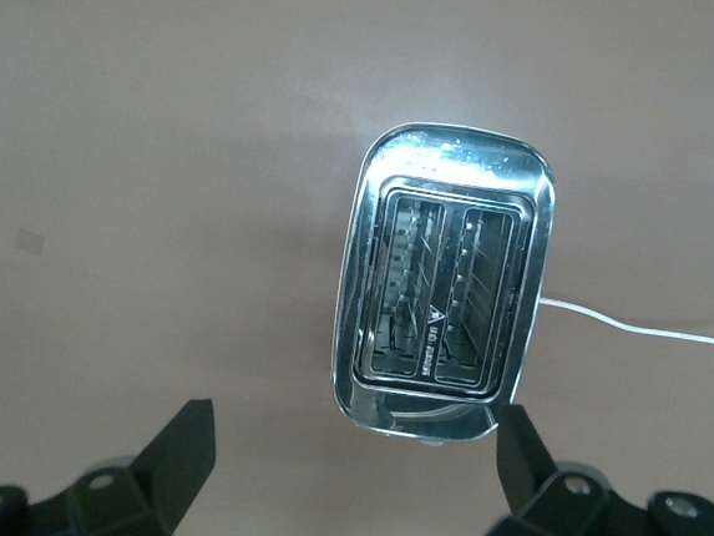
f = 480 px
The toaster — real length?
Approx. 9.8 inches
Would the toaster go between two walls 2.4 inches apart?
No
